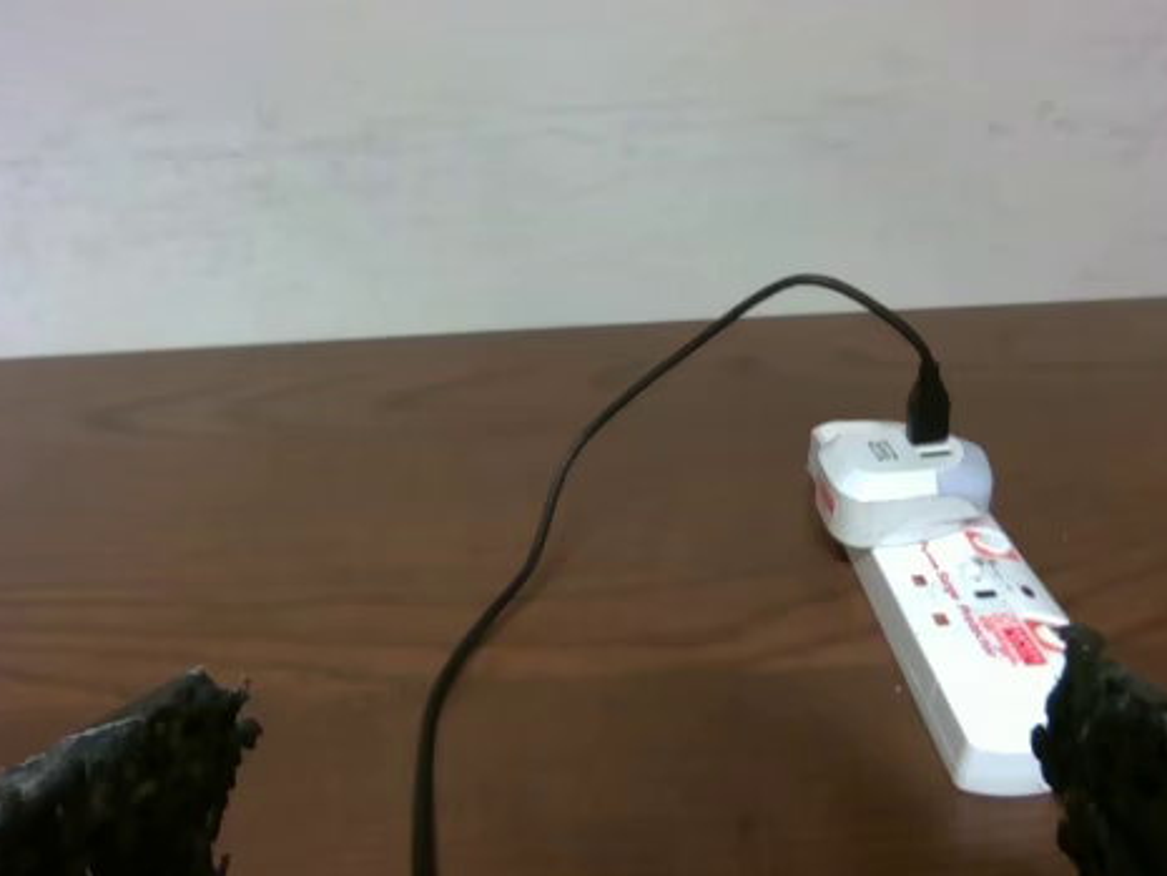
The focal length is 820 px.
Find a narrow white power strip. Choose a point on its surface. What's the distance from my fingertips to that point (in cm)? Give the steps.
Where the fingertips would meet: at (617, 747), depth ≈ 9.5 cm
Narrow white power strip: at (969, 616), depth ≈ 30.5 cm
Forward = object depth − fingertip depth = 30.5 − 9.5 = 21.0 cm
Right of the fingertips ≈ 13.2 cm
Down from the fingertips ≈ 2.8 cm
Total distance = √(forward² + right² + down²) = √(21.0² + 13.2² + 2.8²) = 25.0 cm
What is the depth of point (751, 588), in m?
0.36
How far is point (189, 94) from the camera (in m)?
0.53
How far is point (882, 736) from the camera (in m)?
0.29
